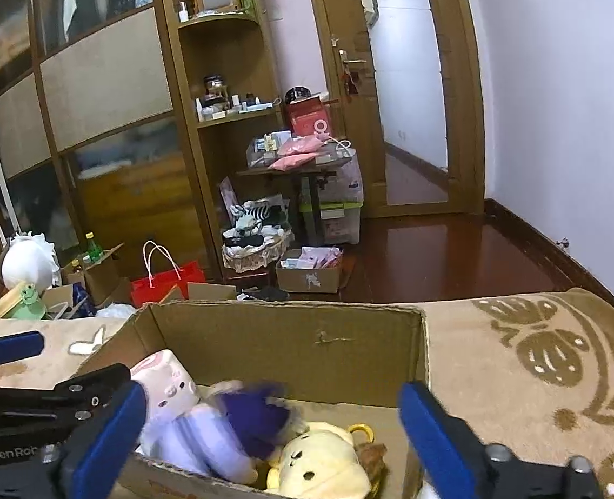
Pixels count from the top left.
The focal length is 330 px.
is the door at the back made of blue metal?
No, the door has a brown wood-look frame with a large pale panel, not blue metal.
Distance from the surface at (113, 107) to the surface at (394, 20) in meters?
1.526 meters.
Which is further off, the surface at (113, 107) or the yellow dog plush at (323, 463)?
The surface at (113, 107).
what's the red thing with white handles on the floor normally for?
It's a carrier bag, normally used for carrying shopping or gifts.
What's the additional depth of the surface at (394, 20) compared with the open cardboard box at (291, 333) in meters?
1.272 meters.
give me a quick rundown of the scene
An open cardboard box of soft toys sits on a tan patterned blanket, with blue-tipped gripper fingers on either side. Behind it is a room with a dark reddish floor, a wardrobe with corner shelves, a cluttered small table and a brown-framed door.
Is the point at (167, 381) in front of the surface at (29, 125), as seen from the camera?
Yes.
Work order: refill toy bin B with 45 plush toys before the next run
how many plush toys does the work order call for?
45 plush toys
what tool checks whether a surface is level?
A spirit level
